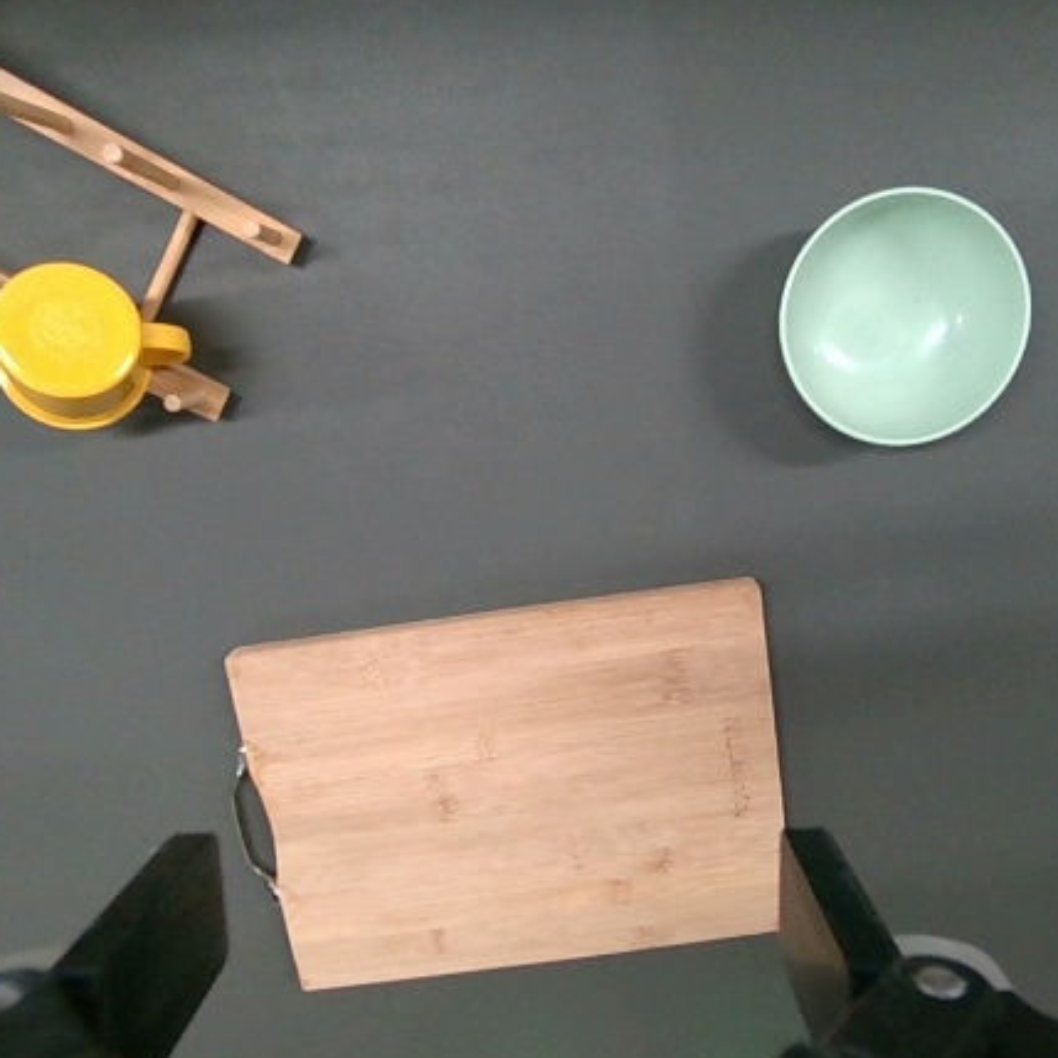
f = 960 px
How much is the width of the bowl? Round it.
Approx. 13cm.
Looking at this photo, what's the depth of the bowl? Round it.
Approx. 55cm.
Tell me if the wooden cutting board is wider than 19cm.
Yep.
